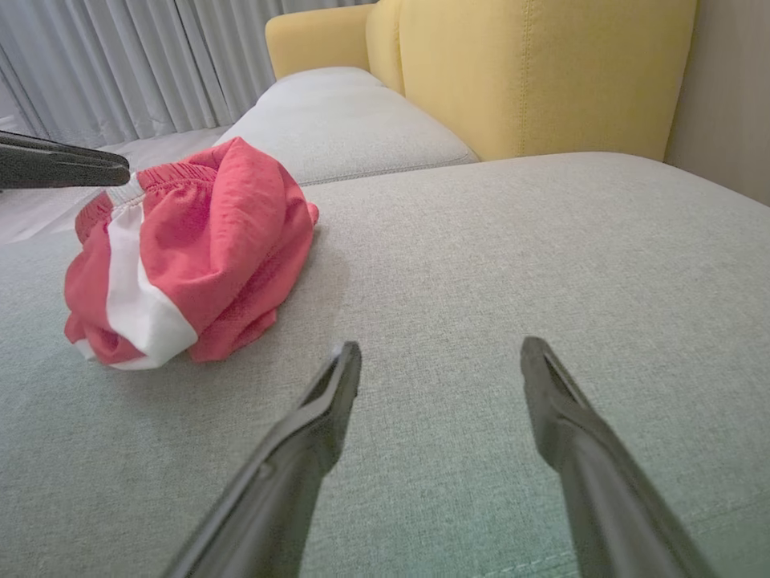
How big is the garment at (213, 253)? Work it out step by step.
True span ≈ 15.7 cm
Endpoints: (68, 304), (317, 218)
Apparent span = √((317 - 68)² + (304 - 218)²) = 263 px
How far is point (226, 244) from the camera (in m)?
0.203
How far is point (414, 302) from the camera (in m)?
0.261
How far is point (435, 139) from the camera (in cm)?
75.2
